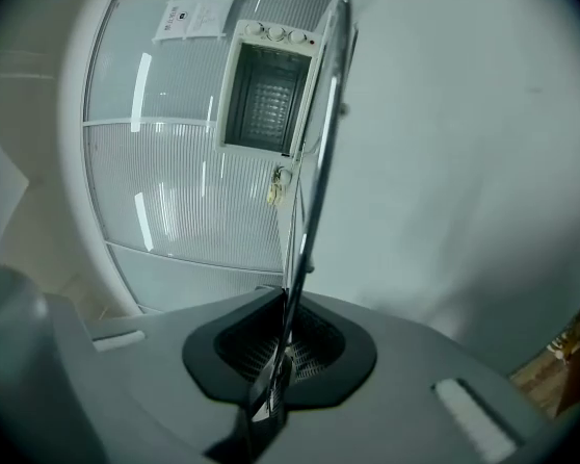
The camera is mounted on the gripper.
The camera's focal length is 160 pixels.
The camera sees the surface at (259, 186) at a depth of 95 cm.
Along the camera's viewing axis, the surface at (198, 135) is 72 cm out.
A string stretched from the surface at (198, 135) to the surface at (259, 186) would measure 48 cm.
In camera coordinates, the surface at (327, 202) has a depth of 24 cm.
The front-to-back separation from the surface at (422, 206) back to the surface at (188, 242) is 102 cm.
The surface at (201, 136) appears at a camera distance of 73 cm.
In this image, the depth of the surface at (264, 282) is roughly 144 cm.
